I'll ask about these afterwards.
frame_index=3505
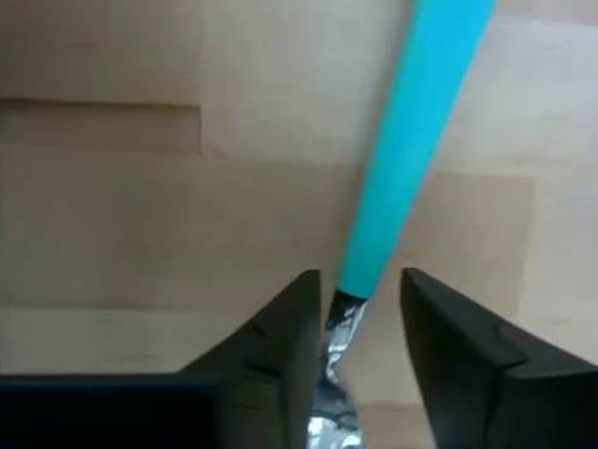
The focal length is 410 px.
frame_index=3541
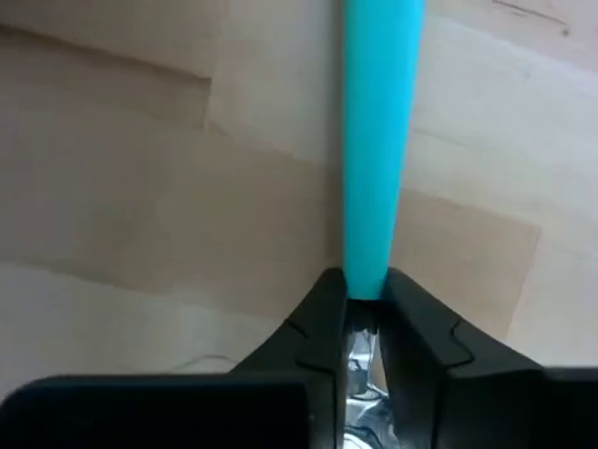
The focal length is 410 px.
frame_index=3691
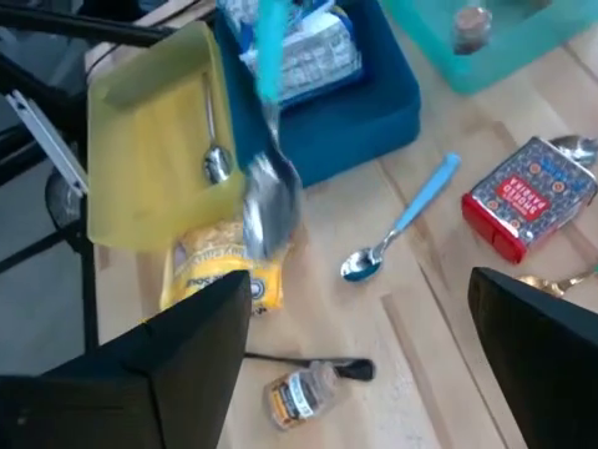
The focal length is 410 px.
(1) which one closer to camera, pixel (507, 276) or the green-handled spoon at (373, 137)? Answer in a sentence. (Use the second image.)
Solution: In the depth comparison of pixel (507, 276) and the green-handled spoon at (373, 137), the closer one is the green-handled spoon at (373, 137).
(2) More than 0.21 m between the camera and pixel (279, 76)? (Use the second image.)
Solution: No
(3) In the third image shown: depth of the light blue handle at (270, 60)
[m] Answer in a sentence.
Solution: The camera is separated from the light blue handle at (270, 60) by 0.201 m.
